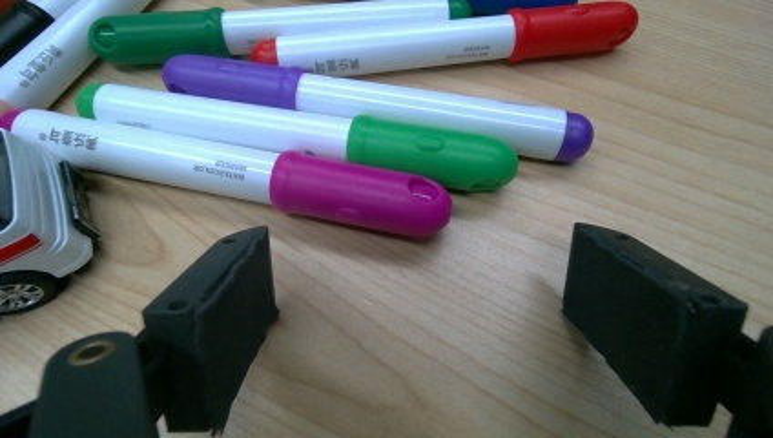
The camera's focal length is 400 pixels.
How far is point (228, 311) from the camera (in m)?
0.067
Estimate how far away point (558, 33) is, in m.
0.137
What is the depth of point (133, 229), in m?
0.116
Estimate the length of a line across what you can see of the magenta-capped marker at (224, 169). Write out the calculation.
True size: about 1.5 cm
Opposite edges: (220, 194), (230, 144)
Apparent size = sqrt((230 - 220)^2 + (194 - 144)^2) = 51 px
